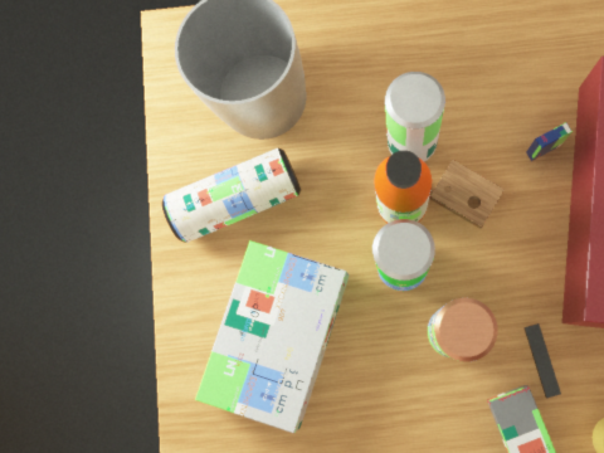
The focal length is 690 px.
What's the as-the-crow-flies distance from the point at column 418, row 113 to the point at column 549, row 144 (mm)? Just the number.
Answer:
156
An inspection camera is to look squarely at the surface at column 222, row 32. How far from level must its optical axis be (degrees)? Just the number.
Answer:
3
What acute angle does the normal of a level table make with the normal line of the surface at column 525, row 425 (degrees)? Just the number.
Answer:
0
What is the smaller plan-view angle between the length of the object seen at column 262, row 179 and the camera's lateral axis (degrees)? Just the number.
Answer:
22
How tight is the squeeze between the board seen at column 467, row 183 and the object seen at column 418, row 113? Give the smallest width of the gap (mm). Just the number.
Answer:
21
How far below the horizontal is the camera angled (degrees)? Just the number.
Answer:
78
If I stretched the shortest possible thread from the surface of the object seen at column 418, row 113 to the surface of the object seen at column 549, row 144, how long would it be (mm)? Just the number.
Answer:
94
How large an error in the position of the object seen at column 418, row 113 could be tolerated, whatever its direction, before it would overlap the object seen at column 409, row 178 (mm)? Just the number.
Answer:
17
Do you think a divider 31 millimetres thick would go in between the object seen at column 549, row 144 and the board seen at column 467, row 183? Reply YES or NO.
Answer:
YES
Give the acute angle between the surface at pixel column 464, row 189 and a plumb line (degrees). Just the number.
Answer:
89
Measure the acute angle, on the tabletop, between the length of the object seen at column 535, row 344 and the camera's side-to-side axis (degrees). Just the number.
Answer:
75
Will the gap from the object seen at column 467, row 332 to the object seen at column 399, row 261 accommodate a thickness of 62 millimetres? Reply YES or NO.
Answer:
NO
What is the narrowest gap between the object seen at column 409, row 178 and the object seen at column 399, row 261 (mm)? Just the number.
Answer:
12
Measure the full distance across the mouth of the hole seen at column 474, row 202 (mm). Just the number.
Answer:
14
